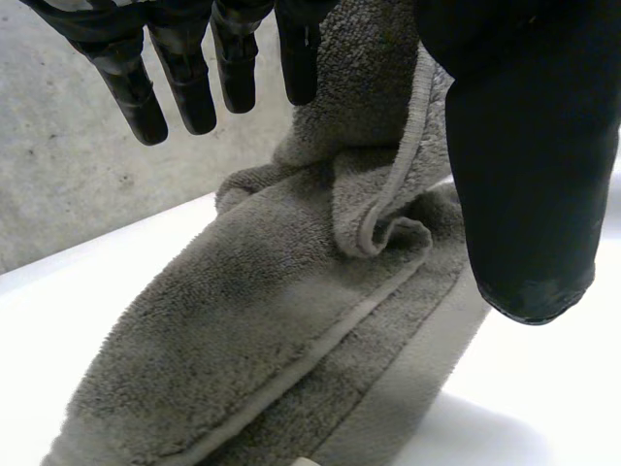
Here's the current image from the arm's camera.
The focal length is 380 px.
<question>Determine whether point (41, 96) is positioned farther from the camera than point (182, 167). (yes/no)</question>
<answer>no</answer>
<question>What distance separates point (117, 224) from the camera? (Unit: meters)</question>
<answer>0.641 metres</answer>
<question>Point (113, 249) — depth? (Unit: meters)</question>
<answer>0.544 metres</answer>
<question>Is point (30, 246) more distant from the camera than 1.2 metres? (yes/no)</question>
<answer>no</answer>
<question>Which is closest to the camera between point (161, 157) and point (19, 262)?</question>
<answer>point (19, 262)</answer>
